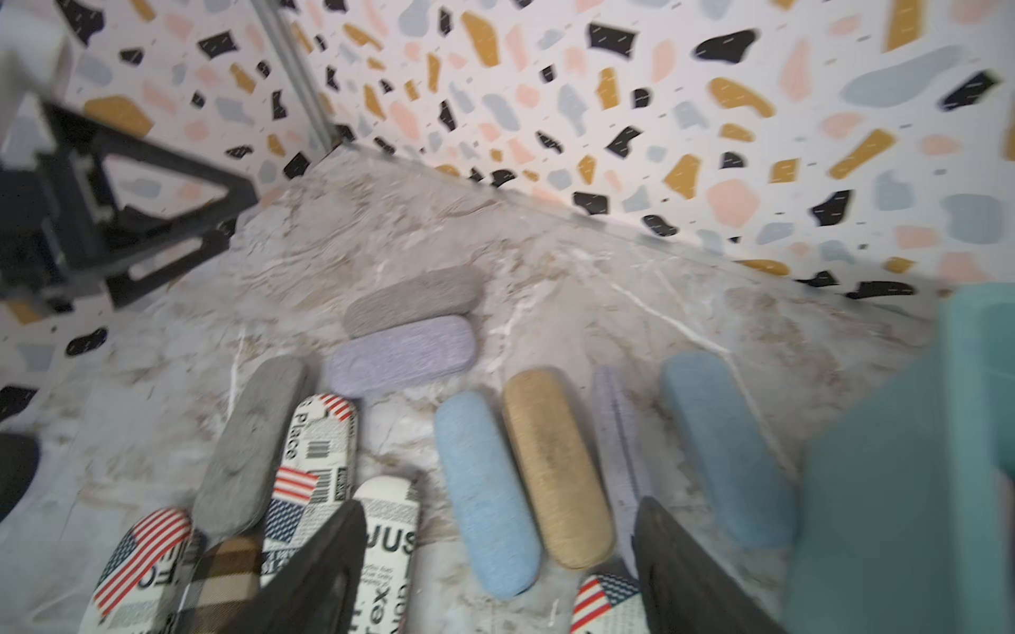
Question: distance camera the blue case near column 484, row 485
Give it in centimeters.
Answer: I'd say 30.3 cm.

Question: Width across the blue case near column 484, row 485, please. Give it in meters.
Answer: Around 0.061 m, I'd say.

